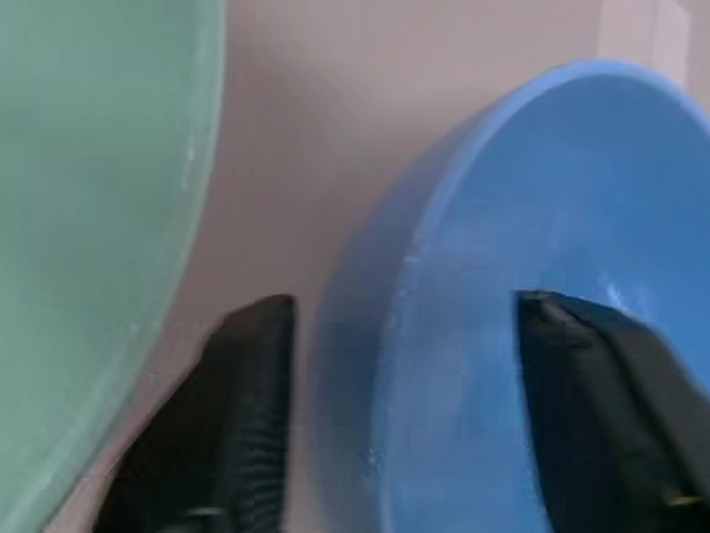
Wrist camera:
What's the range from the camera to the point at (x=488, y=117), in centimeters?

Somewhere near 10.5 cm.

Could you tell me how far apart the point at (x=650, y=399) and the point at (x=394, y=326) really are, in centimeters?

approx 3.7 cm

I'm wondering how far the point at (x=633, y=287) is from the point at (x=488, y=117). In centimeters, please.

About 10.8 cm.

How far into the scene is the point at (x=373, y=391), counting from the camera, in centimeters?

Close to 9.3 cm.

Judge whether the point at (x=394, y=326) lies more than 12 cm away from the camera. Yes or no?

no

how much further back is the point at (x=633, y=287) compared to the point at (x=673, y=179)
In centimeters, please.

The point at (x=633, y=287) sits 2.8 cm further back.

Is the point at (x=650, y=399) less than 10 cm from the camera? Yes or no?

yes

What depth does the camera see the point at (x=201, y=357) at, in centimeters?

It's about 7.5 cm away.

